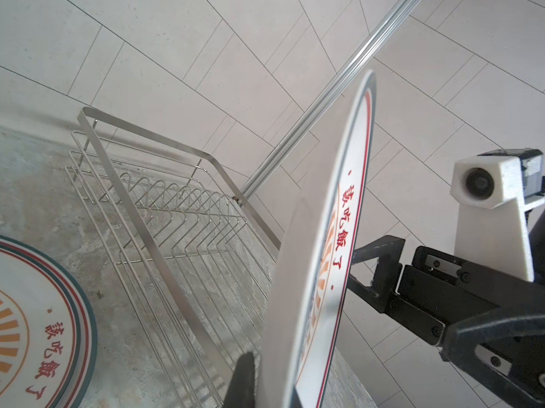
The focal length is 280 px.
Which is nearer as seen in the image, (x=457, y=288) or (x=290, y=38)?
(x=457, y=288)

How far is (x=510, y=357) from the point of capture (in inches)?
6.70

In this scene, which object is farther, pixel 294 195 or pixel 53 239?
pixel 294 195

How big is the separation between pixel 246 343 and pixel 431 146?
62.5cm

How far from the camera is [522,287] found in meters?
0.180

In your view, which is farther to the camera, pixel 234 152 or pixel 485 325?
pixel 234 152

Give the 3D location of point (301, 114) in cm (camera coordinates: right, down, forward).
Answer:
(8.2, -25.2, 85.2)

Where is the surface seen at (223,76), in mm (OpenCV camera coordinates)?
(-109, -257, 595)

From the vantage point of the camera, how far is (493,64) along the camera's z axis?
0.690 meters

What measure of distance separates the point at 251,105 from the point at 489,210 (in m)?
0.592

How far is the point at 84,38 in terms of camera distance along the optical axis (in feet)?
1.329

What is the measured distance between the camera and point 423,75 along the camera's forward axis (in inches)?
29.66

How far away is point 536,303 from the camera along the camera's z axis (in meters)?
0.159

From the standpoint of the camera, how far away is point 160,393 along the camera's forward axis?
28.9 cm

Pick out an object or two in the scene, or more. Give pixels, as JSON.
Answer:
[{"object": "wire rack", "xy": [172, 211]}]

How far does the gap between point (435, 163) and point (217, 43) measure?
22.65 inches

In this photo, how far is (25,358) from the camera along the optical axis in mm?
210

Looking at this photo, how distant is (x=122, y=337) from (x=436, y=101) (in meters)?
0.819
